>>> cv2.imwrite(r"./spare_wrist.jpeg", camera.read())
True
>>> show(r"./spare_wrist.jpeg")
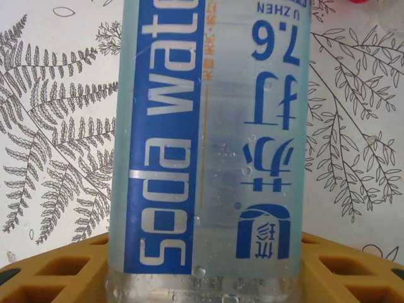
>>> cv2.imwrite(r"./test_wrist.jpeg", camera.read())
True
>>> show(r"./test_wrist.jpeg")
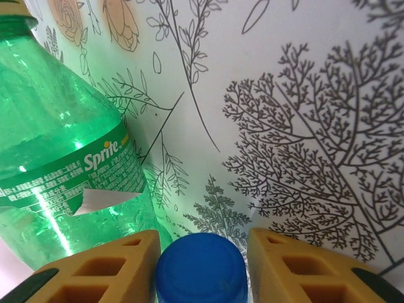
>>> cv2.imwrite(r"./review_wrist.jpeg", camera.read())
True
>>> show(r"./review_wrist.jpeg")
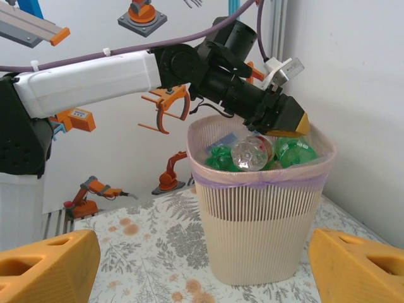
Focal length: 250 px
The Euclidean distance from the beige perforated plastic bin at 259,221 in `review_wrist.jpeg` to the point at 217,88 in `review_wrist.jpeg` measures 0.226 m.
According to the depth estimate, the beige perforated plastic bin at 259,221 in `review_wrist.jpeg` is 0.409 m from the camera.
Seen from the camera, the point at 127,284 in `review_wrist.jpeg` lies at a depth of 0.537 m.
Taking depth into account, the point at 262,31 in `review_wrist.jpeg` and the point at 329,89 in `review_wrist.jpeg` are 0.270 m apart.
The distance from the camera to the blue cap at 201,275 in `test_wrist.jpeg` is 0.075 m.
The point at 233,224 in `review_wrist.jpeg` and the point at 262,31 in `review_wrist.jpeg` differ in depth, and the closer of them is the point at 233,224 in `review_wrist.jpeg`.
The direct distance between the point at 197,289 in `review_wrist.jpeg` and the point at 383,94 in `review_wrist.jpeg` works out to 0.605 m.
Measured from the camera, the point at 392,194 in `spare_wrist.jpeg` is 0.105 m away.
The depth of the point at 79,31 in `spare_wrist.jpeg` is 0.127 m.
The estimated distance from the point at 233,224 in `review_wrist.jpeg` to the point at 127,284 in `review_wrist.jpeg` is 0.298 m.
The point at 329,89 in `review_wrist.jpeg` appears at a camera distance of 0.709 m.
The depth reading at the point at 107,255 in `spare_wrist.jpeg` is 0.070 m.
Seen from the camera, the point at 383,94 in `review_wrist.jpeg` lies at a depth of 0.572 m.
